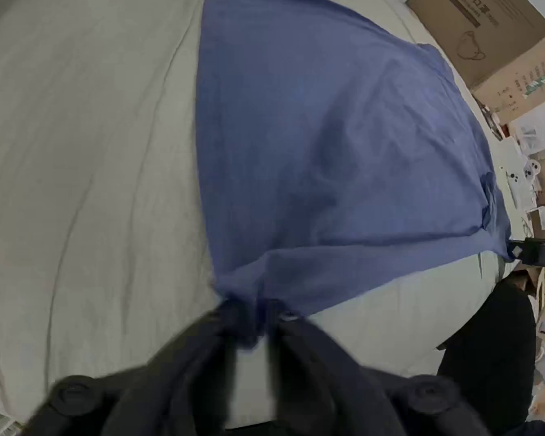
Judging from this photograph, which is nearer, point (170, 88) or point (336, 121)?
point (170, 88)

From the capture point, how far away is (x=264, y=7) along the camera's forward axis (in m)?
0.211

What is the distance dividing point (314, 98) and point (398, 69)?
0.645 ft

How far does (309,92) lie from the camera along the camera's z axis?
0.655 feet

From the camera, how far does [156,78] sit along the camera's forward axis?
15.7 centimetres

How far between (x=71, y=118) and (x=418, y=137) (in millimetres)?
366

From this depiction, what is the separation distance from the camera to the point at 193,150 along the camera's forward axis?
162mm

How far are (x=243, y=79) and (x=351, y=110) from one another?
0.110m

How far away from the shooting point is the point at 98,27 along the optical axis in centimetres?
14.2

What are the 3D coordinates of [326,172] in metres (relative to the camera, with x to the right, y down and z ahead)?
(0.047, -0.039, 0.196)

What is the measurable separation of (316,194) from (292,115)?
0.240 feet

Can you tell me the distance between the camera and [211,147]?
166 millimetres

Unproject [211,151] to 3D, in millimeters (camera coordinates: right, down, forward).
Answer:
(-46, -50, 166)

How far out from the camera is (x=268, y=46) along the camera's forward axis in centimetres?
19.6

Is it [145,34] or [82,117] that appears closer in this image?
[82,117]

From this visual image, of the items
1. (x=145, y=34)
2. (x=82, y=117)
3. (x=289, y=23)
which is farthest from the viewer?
(x=289, y=23)

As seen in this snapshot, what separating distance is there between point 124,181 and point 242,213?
0.088 meters

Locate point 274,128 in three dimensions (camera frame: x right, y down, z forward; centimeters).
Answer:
(0.2, -7.5, 18.6)

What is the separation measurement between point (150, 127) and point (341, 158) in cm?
16.4

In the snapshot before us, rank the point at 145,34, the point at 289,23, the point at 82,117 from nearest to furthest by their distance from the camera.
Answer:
the point at 82,117, the point at 145,34, the point at 289,23

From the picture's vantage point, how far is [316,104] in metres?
0.200

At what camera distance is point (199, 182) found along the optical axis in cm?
16.0

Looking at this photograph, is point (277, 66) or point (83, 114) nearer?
point (83, 114)
